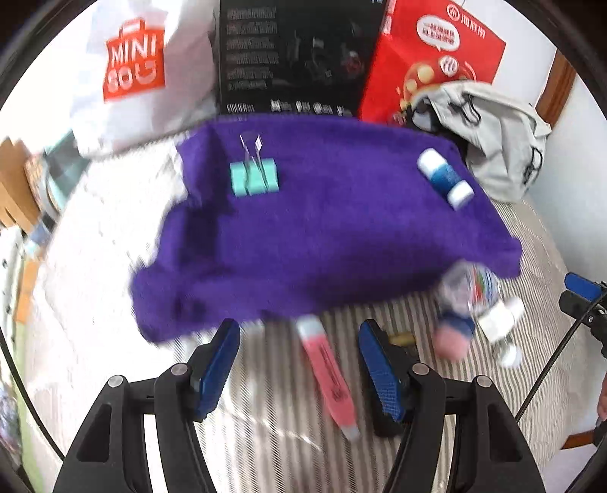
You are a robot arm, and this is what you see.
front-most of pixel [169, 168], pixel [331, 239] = pixel [331, 239]
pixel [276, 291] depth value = 13.4 cm
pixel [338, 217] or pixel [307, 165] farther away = pixel [307, 165]
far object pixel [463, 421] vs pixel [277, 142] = pixel [277, 142]
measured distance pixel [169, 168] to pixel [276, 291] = 21.5 cm
